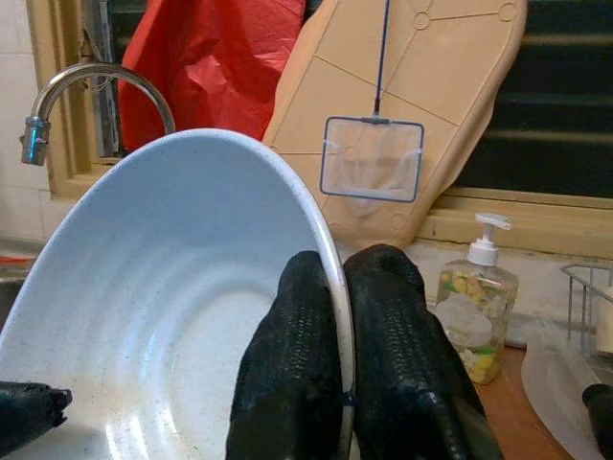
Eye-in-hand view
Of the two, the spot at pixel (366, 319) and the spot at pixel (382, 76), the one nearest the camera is the spot at pixel (366, 319).
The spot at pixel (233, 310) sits 16.5cm from the camera.
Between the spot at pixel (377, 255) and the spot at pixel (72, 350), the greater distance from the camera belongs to the spot at pixel (72, 350).
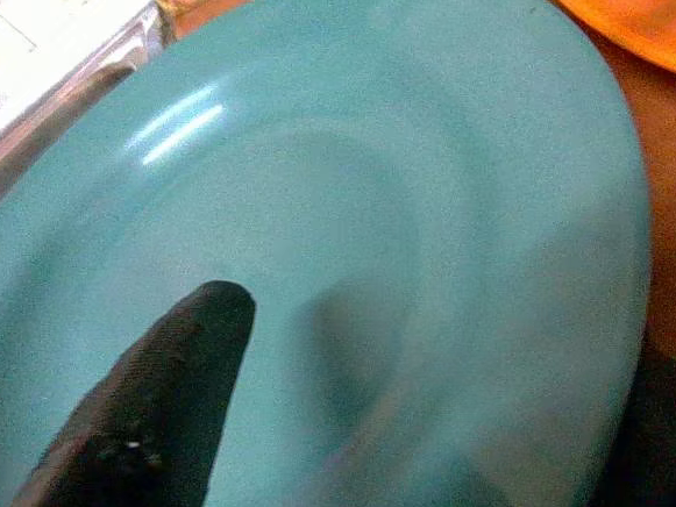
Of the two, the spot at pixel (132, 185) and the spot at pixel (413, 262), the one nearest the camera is the spot at pixel (413, 262).
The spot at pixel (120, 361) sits 7.4cm from the camera.
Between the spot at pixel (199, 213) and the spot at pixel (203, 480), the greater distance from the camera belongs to the spot at pixel (199, 213).
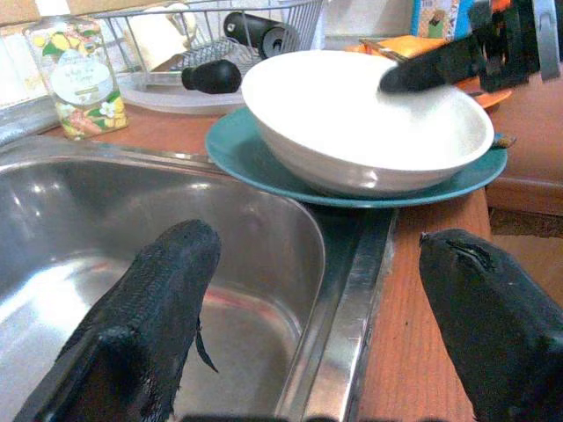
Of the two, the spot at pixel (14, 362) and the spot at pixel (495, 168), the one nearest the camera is the spot at pixel (495, 168).
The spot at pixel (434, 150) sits 26.8cm from the camera.
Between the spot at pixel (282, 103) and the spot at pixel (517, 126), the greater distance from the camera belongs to the spot at pixel (517, 126).
